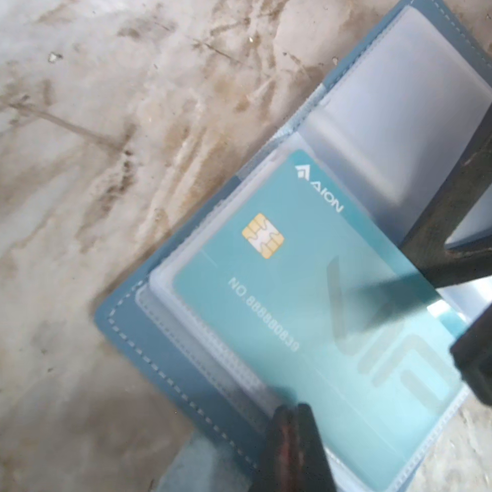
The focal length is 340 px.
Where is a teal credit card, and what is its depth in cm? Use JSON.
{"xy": [303, 286], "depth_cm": 10.2}
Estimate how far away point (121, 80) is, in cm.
11.5
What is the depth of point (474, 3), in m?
0.185
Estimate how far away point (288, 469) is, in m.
0.072
